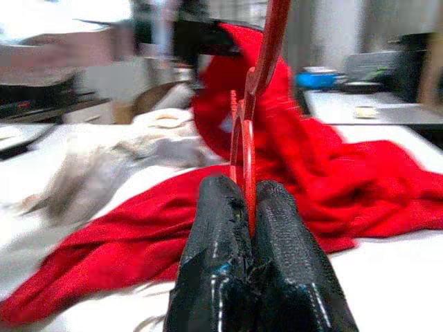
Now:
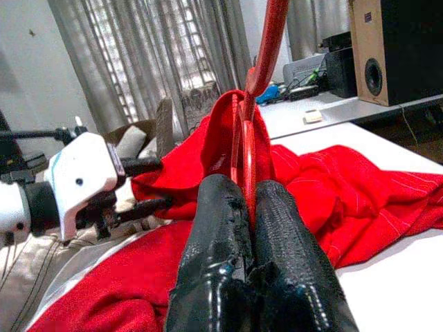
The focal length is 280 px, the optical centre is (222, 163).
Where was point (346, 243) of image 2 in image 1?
[372, 219]
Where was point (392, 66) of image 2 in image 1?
out of view
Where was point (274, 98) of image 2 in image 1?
[329, 87]
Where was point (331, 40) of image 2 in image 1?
[409, 38]
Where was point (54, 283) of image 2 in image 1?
[123, 187]
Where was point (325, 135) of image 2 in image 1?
[374, 132]
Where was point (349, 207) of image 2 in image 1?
[384, 191]
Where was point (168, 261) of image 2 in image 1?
hidden
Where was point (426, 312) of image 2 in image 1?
[428, 285]
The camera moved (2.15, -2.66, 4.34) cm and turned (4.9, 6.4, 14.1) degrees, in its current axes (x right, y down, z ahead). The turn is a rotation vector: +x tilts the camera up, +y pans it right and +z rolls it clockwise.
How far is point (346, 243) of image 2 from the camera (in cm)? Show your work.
In image 1: (372, 219)
Lens distortion: small
Corrected for the turn = (372, 219) rotated by (-4.9, -6.4, -14.1) degrees = (347, 207)
Shift in y = 207 − 243 = -36 px
Pixels from centre = 207 − 163 = 44 px
Depth = (focal length × move down − pixels from centre × move ahead) ÷ shift = (280 × (-2.66) − 44 × 4.34) ÷ (-36) = (-744.8 − 190.96) ÷ (-36) = -935.76 ÷ (-36) = 26.0 cm
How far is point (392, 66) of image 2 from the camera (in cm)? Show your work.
In image 1: out of view, so can't triangulate
Depth ≈ 73.5 cm
